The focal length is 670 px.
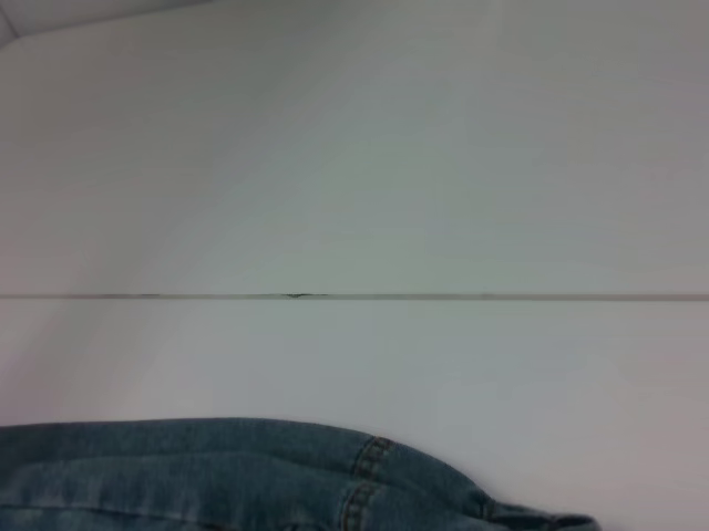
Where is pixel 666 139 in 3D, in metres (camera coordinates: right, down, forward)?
(0.203, -0.085, 0.450)

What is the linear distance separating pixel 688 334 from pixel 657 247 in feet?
0.219

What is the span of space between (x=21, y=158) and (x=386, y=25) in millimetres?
407

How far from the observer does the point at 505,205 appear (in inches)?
17.25

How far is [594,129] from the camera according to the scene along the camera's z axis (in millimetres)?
480

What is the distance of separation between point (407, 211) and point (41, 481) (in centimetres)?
26.8

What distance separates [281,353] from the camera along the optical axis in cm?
38.3

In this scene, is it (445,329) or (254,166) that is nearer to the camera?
(445,329)

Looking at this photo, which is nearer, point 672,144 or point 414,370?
point 414,370

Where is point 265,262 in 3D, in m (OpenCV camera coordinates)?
(-0.065, -0.003, 0.454)

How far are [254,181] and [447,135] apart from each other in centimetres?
15.8

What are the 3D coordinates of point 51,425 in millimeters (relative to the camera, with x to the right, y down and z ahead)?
(-169, 87, 370)

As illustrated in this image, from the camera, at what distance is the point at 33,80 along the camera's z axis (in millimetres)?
889

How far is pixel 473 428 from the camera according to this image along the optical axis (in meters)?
0.314

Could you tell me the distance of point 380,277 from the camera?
413 mm

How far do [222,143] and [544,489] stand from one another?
0.438 metres

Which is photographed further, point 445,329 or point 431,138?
point 431,138

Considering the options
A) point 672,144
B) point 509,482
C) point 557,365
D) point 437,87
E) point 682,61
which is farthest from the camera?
point 437,87

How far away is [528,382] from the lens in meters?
0.327

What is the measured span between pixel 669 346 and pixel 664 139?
18.6 cm

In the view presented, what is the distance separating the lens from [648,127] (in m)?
0.467

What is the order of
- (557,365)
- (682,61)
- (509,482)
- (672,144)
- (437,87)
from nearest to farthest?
(509,482), (557,365), (672,144), (682,61), (437,87)

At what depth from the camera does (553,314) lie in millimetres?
355
